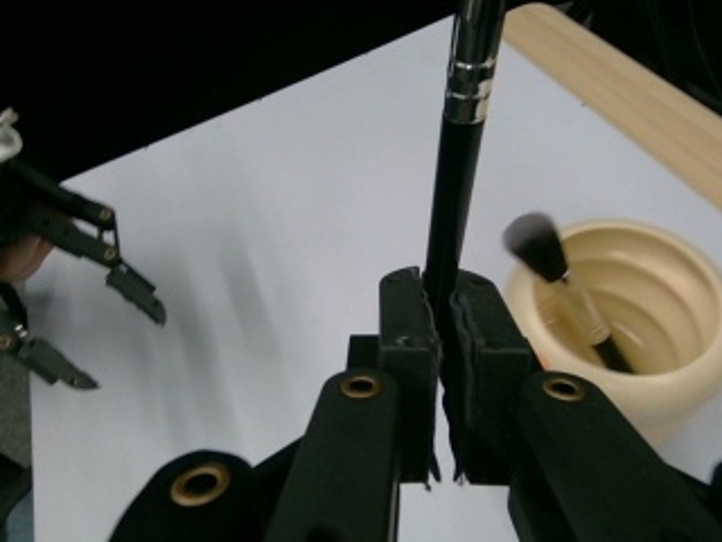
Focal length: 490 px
Which is farther away in this picture, pixel [368, 387] or pixel [671, 446]? Answer: Pixel [671, 446] is further away.
What's the distance from my viewpoint to pixel [23, 486] in mm? Answer: 457 mm, roughly.
Say which is more distant from the camera: pixel [538, 53] or pixel [75, 504]. Answer: Pixel [538, 53], by depth.
Where along the depth axis is pixel [179, 138], counting from the camera in mm? Answer: 516 mm.
Calculate the distance from pixel [368, 387] to pixel [179, 138]. (Unit: mm) Answer: My estimate is 505 mm.
Estimate the real-world distance between pixel [671, 446] and pixel [75, 504]. (Unit: mm) Answer: Estimated: 361 mm.
